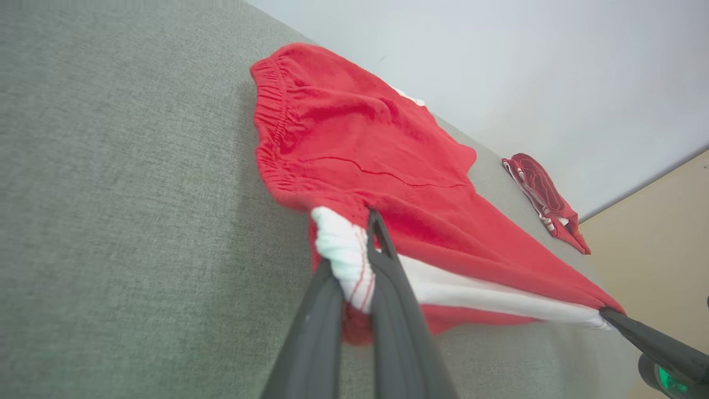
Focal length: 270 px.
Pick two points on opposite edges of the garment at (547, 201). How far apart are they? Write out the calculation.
True size ≈ 23.4 cm
Endpoints: (515, 154), (585, 254)
Size in the image = √((585 − 515)² + (254 − 154)²) = 122 px
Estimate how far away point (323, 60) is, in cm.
23.7
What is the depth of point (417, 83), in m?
0.634
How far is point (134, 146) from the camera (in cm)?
13.1
